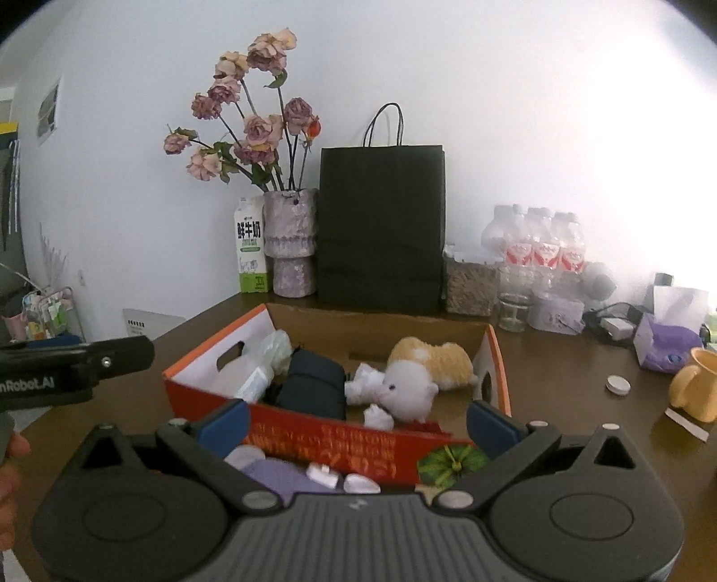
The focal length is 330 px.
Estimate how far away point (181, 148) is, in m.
0.613
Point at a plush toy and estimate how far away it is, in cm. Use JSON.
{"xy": [404, 388], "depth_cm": 33.7}
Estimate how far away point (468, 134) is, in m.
0.605
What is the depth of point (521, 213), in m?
0.599
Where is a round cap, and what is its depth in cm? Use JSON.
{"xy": [616, 384], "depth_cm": 37.6}
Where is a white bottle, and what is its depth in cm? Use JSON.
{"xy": [519, 247], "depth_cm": 61.4}
